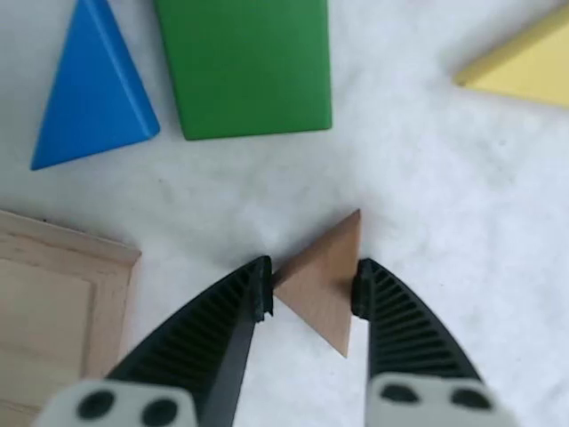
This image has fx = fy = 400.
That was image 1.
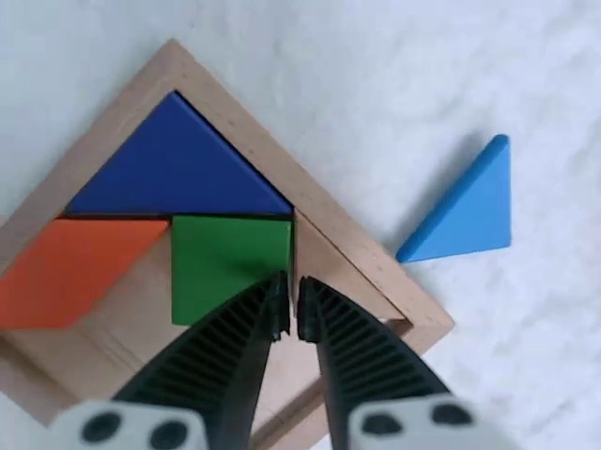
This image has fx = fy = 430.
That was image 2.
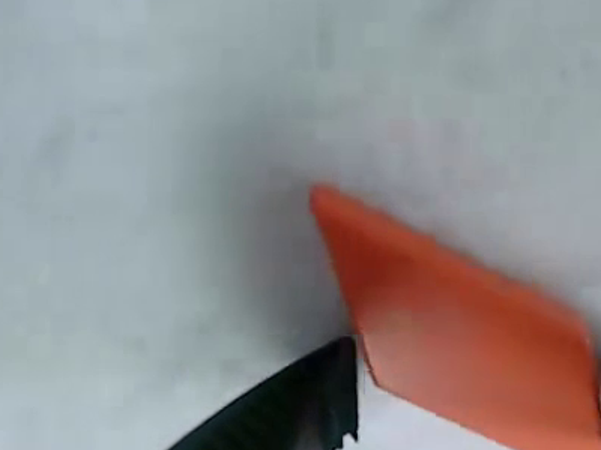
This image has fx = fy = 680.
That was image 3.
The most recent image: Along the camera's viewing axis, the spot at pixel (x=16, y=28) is 10.7 centimetres out.
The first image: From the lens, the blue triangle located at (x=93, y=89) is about 9.3 centimetres away.
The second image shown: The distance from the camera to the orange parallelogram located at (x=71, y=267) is 13.1 centimetres.
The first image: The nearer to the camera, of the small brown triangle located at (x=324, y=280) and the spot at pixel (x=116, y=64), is the spot at pixel (x=116, y=64).
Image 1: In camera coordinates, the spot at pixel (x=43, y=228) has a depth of 11.2 centimetres.
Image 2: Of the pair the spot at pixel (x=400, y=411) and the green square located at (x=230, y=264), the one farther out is the green square located at (x=230, y=264).
